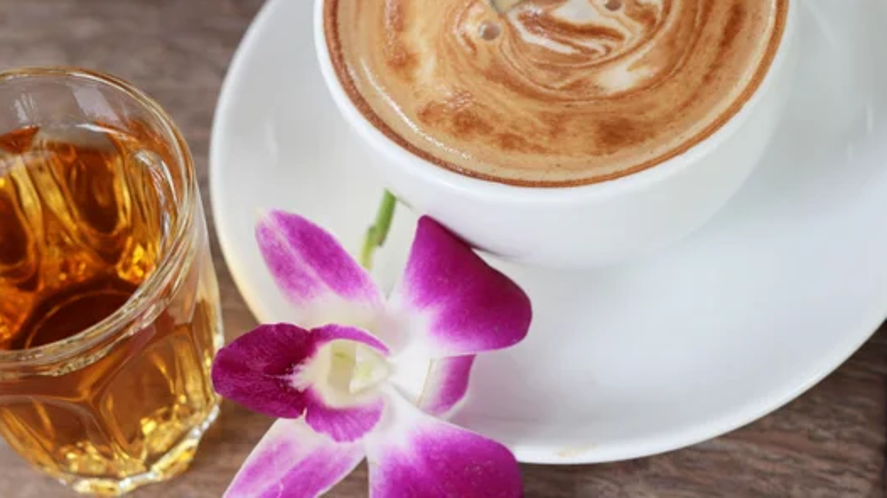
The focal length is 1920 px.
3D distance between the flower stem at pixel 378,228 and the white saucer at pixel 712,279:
71 millimeters
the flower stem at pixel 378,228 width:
3 millimeters
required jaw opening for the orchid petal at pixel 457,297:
26 millimeters
